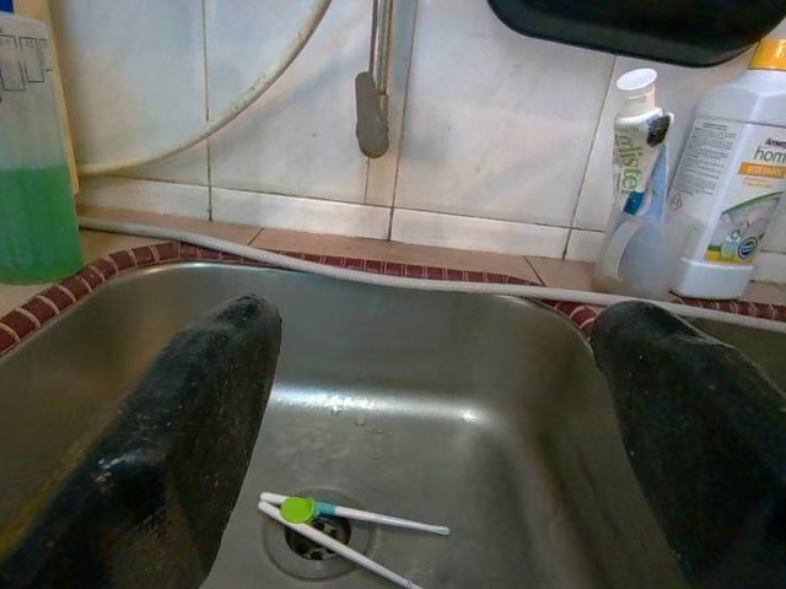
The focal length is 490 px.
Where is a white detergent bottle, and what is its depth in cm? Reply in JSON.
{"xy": [730, 178], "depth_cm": 43.3}
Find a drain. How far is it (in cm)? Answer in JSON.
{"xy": [292, 552], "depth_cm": 36.8}
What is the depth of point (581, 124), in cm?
49.4
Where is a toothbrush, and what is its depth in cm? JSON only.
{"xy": [303, 508], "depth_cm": 39.4}
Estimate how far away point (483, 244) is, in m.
0.54
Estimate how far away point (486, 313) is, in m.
0.47
